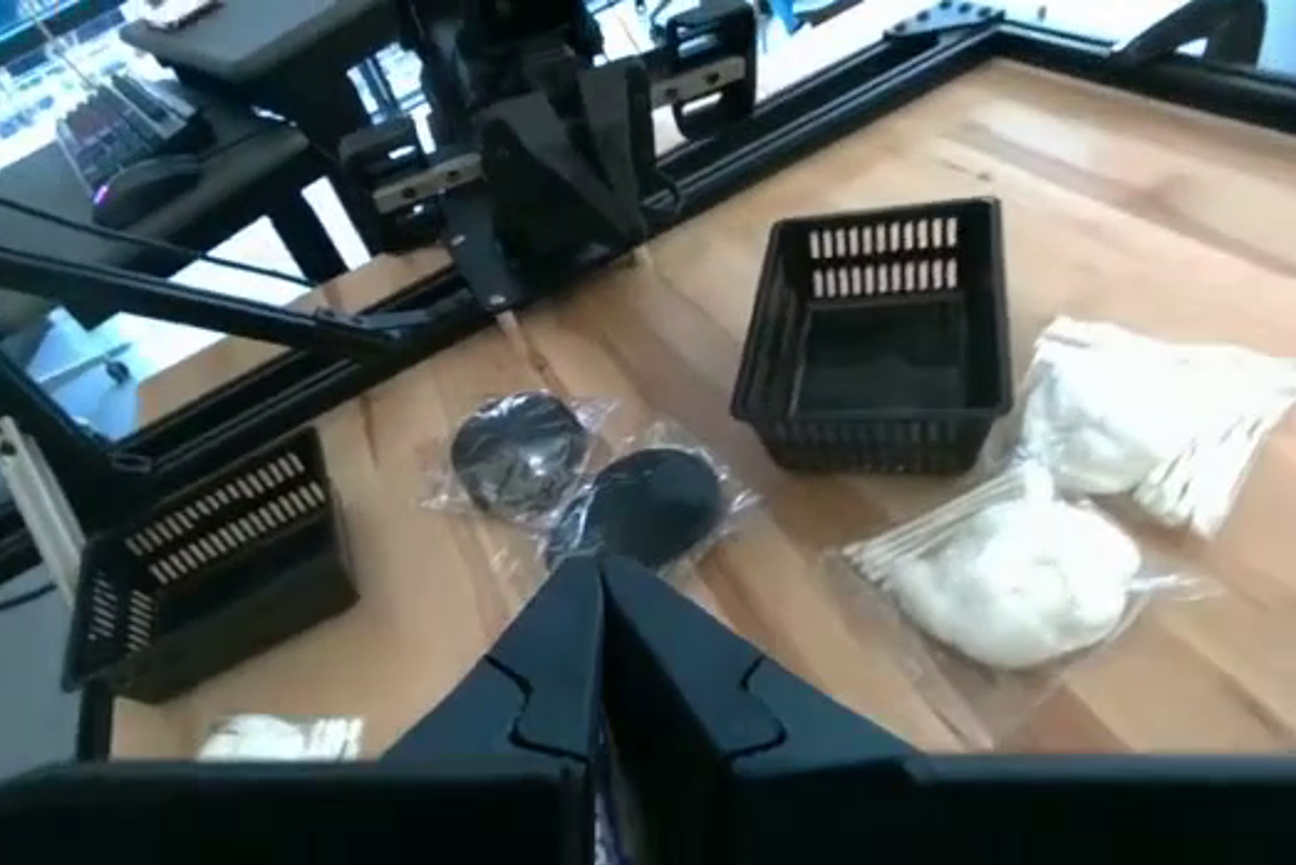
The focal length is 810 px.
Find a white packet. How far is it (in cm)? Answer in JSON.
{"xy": [1014, 581], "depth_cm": 29.4}
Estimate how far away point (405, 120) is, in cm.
32.2
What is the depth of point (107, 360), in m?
2.439
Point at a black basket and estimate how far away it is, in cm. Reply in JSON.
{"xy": [875, 358], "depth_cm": 42.5}
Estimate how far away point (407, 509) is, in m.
0.474
